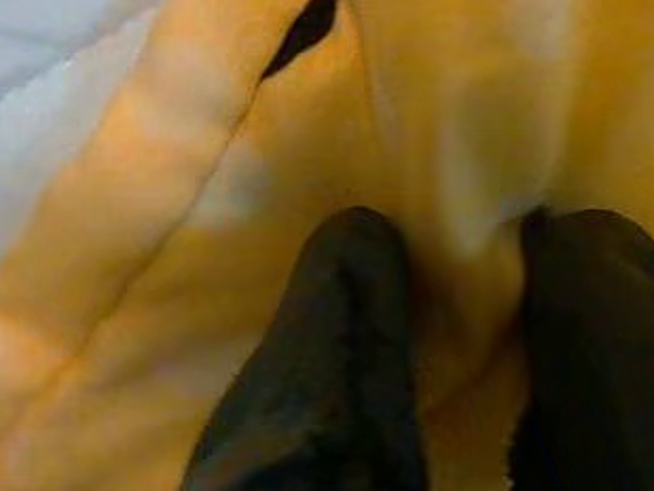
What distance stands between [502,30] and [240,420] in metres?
0.04

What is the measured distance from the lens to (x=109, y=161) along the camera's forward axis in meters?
0.10

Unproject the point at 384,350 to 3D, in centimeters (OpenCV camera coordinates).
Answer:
(0.5, 0.9, 7.1)

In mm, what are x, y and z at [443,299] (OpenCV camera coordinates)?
(13, 6, 92)

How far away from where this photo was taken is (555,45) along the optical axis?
0.08 metres

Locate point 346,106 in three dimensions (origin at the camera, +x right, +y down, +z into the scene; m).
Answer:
(0.002, -0.015, 0.092)

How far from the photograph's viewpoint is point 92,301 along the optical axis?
4.25 inches

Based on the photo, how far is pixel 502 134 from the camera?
82 millimetres

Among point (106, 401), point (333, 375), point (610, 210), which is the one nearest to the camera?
point (333, 375)

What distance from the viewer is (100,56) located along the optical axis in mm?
99

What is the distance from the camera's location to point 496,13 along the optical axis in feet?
0.25

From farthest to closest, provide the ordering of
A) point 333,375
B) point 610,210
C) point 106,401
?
point 106,401 > point 610,210 > point 333,375

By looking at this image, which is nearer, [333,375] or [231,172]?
[333,375]

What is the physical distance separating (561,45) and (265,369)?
0.132ft

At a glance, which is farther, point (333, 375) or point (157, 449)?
point (157, 449)

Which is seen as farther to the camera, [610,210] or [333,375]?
[610,210]

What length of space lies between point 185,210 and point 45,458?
0.127ft

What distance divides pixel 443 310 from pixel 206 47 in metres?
0.04

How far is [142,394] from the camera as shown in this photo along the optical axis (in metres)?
0.11

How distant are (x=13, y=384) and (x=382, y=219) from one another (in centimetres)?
5.4

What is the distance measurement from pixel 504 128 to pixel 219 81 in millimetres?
32

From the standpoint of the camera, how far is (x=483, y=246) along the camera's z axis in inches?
3.43

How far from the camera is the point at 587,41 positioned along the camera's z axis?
79 mm
